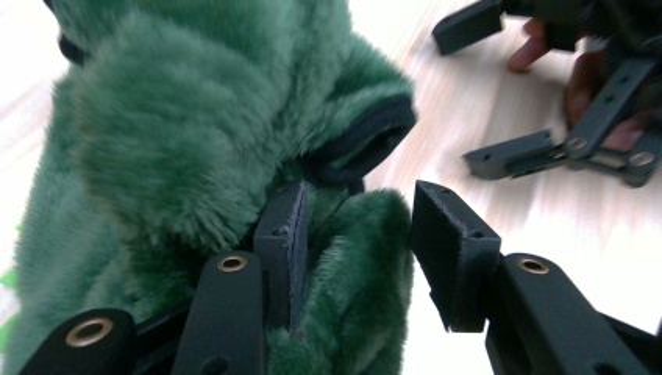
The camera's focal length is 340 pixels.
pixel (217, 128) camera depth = 8 cm.
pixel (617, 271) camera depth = 18 cm.
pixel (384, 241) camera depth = 11 cm.
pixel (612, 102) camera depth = 14 cm.
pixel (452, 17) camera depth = 21 cm.
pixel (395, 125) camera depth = 13 cm.
